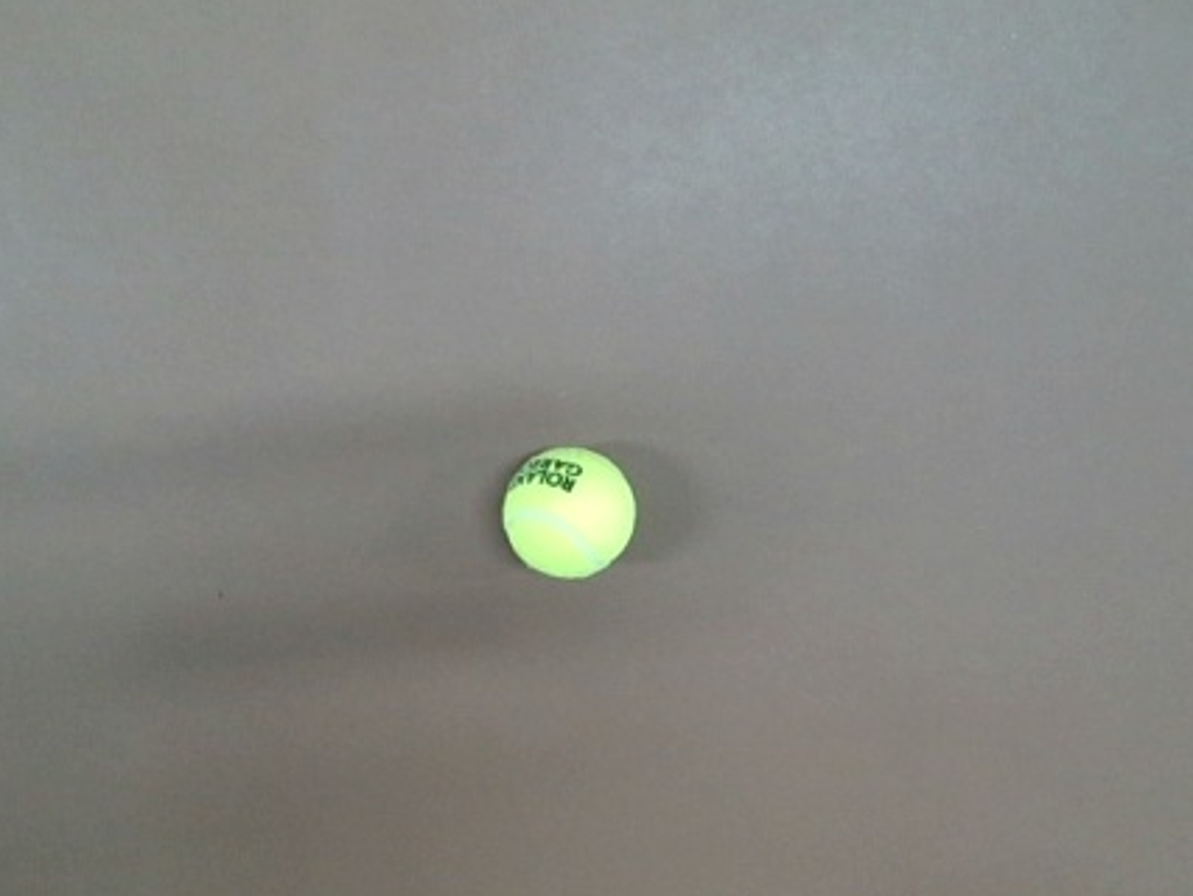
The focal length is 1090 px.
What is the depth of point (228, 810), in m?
0.649
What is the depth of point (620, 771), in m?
0.641
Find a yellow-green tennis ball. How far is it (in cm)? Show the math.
Location: (569, 502)
Edges: (505, 513), (634, 513)
Span in the image = 634 − 505 = 129 px
True span ≈ 6.5 cm
Distance from the camera = focal length × true span ÷ span in the image = 1090 × 6.5 ÷ 129 = 54.9 cm
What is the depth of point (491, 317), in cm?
57.4
